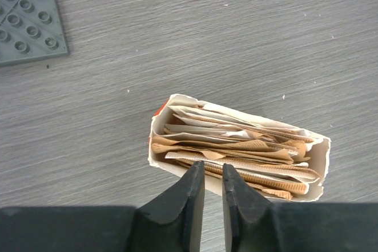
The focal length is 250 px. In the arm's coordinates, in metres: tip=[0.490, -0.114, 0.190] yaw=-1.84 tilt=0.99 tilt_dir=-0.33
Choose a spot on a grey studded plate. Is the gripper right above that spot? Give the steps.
Grey studded plate: pixel (15, 28)
Spot straight below the gripper: (208, 167)
Offset right in the picture ≈ -0.227 m
Offset up in the picture ≈ 0.165 m
Picture right, in the arm's axes = (cos(yaw), sin(yaw)) = (cos(-1.84), sin(-1.84)) = (-0.266, -0.964)
Picture up, in the arm's axes = (-sin(yaw), cos(yaw)) = (0.964, -0.266)
Move = offset right × picture right + offset up × picture up = -0.227 × (-0.266, -0.964) + 0.165 × (0.964, -0.266) = (0.219, 0.175) m
Target = tip + move = (0.490, -0.114) + (0.219, 0.175) = (0.709, 0.061) m
Length of the move = √(0.219² + 0.175²) = 0.280 m
Lined up (within 0.02 m)? 0.280 ≥ 0.02, so no
